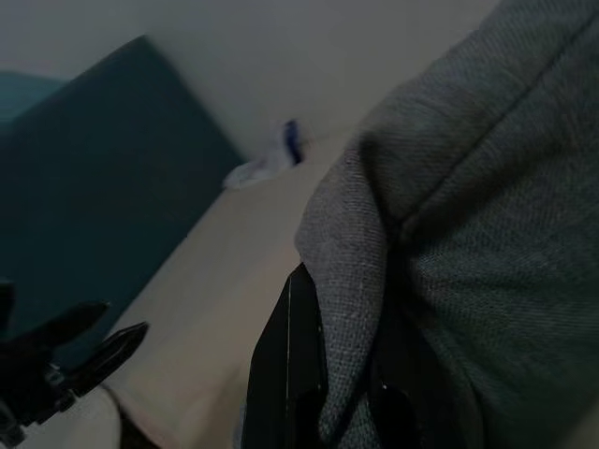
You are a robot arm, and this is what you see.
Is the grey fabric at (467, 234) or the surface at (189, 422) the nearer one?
the grey fabric at (467, 234)
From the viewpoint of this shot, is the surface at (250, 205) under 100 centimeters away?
yes
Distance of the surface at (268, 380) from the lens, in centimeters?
6.6 centimeters
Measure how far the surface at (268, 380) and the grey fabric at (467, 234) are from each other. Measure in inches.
2.1 inches
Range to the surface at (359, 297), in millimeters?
71 millimeters
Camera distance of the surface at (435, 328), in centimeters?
8.9 centimeters
